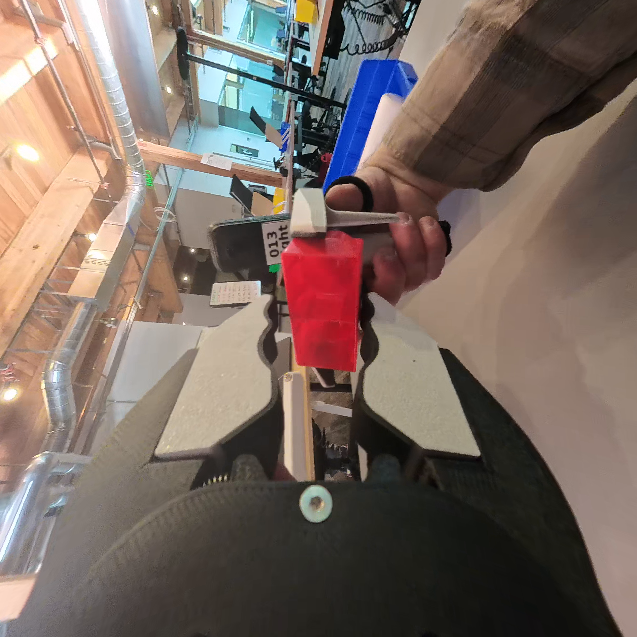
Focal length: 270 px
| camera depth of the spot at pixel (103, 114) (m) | 3.5 |
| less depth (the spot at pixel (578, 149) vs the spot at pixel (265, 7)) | spot at pixel (578, 149) |
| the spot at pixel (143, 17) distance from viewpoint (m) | 3.0 |
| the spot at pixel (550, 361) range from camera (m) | 0.2 |
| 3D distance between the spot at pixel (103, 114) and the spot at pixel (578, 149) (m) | 5.1 |
